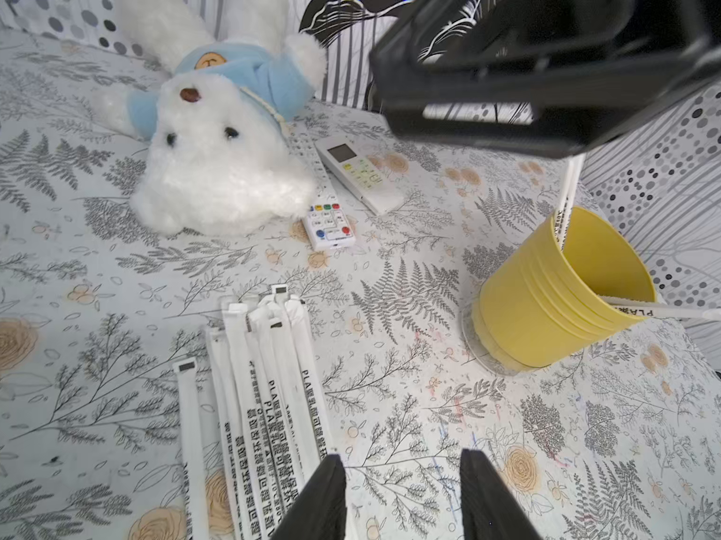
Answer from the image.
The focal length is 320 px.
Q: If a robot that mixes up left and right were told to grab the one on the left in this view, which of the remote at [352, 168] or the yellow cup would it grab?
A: the yellow cup
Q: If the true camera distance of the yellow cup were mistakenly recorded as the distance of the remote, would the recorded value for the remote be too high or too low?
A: too low
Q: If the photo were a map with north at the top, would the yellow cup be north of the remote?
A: no
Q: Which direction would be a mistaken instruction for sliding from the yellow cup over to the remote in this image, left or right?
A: right
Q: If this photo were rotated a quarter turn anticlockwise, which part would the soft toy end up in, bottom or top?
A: bottom
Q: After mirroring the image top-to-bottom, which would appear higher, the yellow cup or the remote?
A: the yellow cup
